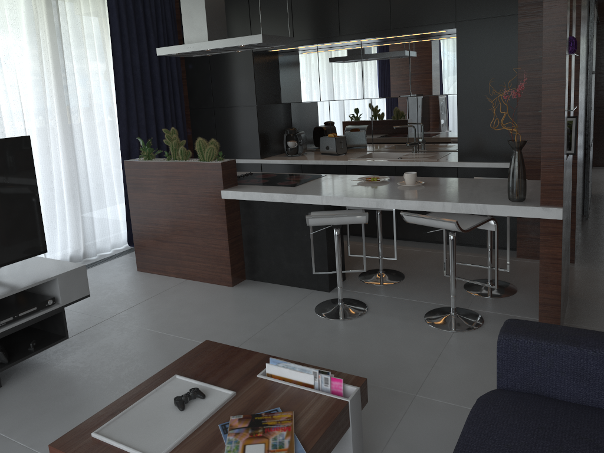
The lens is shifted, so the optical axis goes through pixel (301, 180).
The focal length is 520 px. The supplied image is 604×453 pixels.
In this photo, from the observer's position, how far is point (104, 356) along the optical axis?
3021 mm

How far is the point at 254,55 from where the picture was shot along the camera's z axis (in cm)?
535

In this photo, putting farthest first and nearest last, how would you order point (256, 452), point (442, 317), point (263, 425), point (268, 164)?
point (268, 164), point (442, 317), point (263, 425), point (256, 452)

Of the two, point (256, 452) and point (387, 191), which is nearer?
point (256, 452)

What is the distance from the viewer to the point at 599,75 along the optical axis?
781 centimetres

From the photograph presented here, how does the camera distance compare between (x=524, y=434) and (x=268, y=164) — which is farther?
(x=268, y=164)

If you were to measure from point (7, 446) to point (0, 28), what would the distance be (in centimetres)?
322

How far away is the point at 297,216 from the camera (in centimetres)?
378

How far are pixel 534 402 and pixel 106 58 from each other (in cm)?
457

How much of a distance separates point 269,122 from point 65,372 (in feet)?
11.1

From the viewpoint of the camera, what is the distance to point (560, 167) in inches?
106

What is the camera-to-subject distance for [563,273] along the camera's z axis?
9.58ft

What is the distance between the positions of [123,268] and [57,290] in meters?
1.66

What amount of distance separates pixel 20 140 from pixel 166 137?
1.23 meters

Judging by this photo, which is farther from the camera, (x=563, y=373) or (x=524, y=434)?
(x=563, y=373)

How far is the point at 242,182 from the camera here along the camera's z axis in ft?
13.4

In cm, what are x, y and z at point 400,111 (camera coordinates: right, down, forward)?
(101, -71, 534)

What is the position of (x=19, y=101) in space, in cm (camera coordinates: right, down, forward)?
(-233, -65, 429)

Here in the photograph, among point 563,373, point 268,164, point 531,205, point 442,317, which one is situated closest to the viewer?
point 563,373

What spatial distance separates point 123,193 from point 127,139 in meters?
0.55

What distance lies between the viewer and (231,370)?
83.4 inches

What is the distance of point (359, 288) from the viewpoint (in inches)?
150

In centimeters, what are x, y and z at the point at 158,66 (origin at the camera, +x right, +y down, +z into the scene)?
(-151, -119, 548)
